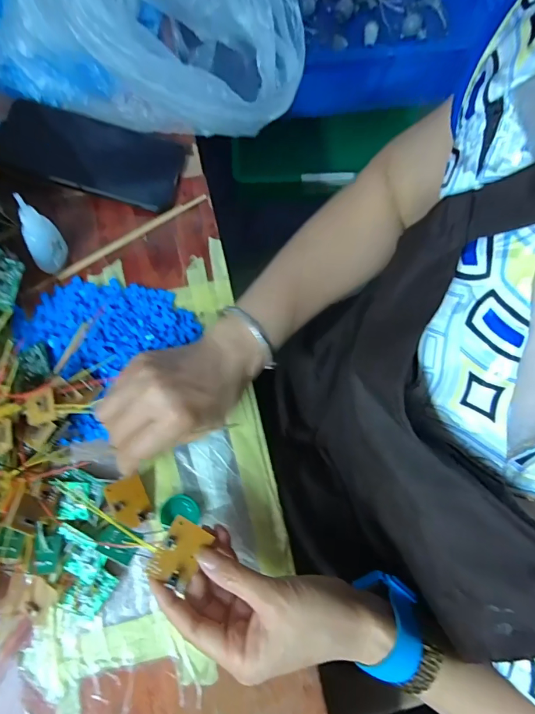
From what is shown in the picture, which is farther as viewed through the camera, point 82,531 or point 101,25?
point 101,25

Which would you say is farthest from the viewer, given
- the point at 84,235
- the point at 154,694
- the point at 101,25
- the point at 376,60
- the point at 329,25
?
the point at 329,25

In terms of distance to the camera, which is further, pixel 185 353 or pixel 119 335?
pixel 119 335

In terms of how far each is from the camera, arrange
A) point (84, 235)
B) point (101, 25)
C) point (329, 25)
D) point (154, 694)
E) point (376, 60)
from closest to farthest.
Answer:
1. point (154, 694)
2. point (101, 25)
3. point (84, 235)
4. point (376, 60)
5. point (329, 25)

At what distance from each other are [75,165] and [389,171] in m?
0.33

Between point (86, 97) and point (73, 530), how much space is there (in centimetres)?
41.1

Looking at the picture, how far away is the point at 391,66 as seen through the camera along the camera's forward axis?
0.86 meters

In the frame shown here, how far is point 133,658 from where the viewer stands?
29.3 cm

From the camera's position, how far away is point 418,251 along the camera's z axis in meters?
0.26

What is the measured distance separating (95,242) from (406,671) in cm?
42.6

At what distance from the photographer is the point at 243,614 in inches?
10.35

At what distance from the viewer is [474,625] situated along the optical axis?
231 mm

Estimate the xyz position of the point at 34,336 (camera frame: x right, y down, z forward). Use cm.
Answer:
(-21.3, -1.6, 35.7)

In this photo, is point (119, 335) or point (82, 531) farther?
point (119, 335)

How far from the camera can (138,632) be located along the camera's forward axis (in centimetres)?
30.1

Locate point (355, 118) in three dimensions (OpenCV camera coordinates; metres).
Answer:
(0.160, -0.467, 0.958)

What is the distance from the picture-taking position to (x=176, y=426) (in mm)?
275

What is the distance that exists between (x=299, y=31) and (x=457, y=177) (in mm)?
314

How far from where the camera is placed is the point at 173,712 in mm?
287

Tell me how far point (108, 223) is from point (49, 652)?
0.39 metres

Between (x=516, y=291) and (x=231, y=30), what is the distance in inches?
16.55

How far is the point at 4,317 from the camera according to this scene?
339 mm

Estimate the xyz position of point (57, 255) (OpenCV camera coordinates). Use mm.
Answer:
(-200, -91, 382)
